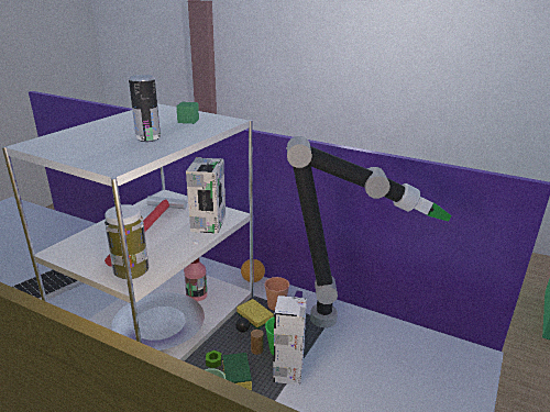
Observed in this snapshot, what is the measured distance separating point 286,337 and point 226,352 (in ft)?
0.764

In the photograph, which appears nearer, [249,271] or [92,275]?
[92,275]

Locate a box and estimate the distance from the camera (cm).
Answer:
[288,340], 107.3 cm

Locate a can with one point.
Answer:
[144, 108]

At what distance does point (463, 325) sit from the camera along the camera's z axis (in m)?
1.483

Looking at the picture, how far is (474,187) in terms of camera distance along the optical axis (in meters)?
1.308

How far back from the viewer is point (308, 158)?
1105 millimetres

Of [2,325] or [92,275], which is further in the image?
[92,275]

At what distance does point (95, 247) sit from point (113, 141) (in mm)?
275

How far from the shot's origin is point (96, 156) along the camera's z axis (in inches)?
37.71

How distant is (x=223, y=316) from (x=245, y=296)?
11.3cm

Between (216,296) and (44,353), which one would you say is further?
(216,296)

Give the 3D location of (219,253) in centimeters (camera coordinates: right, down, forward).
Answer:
(-21.8, 18.6, 187.2)

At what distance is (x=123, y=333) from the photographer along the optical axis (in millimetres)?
1245

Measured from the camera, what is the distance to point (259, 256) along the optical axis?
1.780 metres

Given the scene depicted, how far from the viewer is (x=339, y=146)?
1460mm

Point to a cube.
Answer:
(187, 112)

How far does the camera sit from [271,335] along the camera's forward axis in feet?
3.869

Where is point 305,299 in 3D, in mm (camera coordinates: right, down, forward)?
(70, 216, 1096)

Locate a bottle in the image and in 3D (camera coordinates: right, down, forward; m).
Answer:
[196, 280], at (-0.224, 0.213, 1.358)

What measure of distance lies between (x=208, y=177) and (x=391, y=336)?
65.2 centimetres
